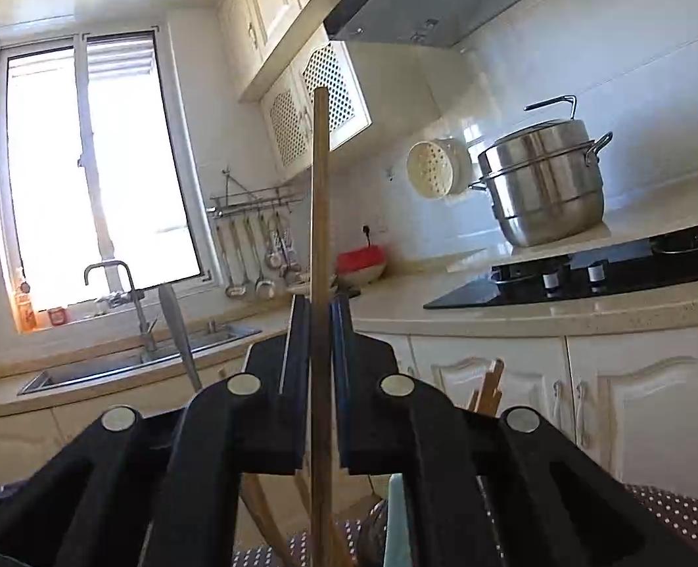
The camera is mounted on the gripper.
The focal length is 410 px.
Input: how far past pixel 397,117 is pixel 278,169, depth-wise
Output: approx. 56 centimeters
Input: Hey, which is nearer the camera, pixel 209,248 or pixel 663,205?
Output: pixel 663,205
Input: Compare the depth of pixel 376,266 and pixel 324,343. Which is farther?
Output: pixel 376,266
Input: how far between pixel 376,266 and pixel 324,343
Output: approx. 165 centimeters
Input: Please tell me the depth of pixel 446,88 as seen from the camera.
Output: approx. 127 centimeters
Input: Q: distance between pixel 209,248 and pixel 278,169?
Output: approx. 49 centimeters
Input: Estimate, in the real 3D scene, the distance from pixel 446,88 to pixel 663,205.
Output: approx. 87 centimeters
